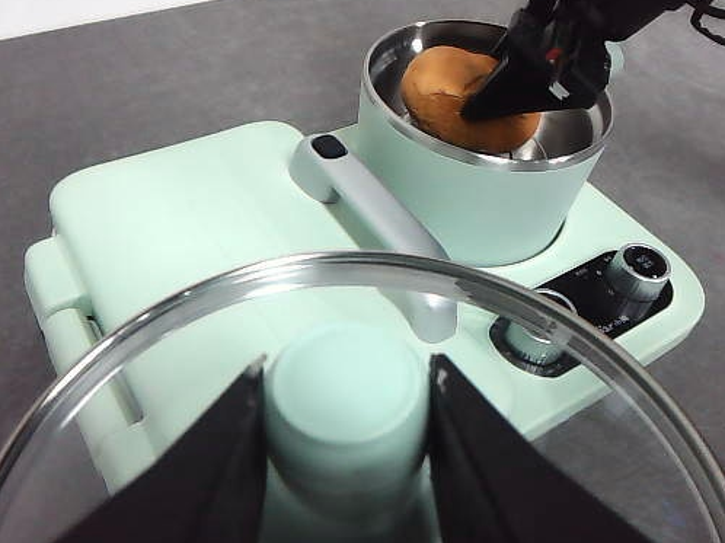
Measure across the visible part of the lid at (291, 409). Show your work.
Real span ≈ 15.2 cm
Edge pixels: (32, 408), (681, 413)
Span in the image = sqrt((681 - 32)^2 + (413 - 408)^2) = 649 px
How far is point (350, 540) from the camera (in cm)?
11.5
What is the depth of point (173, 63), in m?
0.638
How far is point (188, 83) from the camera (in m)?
0.617
